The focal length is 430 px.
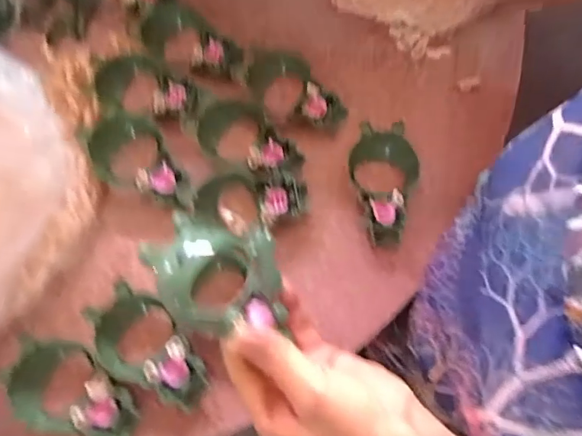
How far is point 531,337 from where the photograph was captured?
0.21 metres

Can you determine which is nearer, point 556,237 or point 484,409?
point 556,237

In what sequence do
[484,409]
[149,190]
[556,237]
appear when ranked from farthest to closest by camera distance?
[149,190], [484,409], [556,237]

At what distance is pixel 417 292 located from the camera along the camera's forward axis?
0.34m

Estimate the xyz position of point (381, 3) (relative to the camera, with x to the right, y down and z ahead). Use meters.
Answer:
(0.086, -0.203, 0.405)

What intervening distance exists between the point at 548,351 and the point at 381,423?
90 millimetres

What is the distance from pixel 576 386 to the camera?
0.608 ft

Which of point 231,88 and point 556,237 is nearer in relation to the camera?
point 556,237

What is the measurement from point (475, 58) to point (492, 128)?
0.07 m

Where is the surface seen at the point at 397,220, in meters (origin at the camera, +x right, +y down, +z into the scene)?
(0.088, 0.002, 0.354)

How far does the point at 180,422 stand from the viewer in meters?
0.31

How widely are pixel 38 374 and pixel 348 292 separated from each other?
23.7 cm

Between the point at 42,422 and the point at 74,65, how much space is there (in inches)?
11.94

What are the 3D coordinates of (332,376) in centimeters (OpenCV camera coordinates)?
(2.3, 8.8, 23.7)

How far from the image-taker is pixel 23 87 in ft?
0.92

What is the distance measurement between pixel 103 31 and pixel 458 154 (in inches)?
13.99

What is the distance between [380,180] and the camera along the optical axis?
1.243 feet

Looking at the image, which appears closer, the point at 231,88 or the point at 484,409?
the point at 484,409

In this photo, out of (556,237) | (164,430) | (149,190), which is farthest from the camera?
(149,190)

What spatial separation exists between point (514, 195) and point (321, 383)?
15.1 centimetres

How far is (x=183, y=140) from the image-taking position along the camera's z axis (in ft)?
1.23

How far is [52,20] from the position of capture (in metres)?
0.40

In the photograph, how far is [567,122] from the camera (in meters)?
0.23
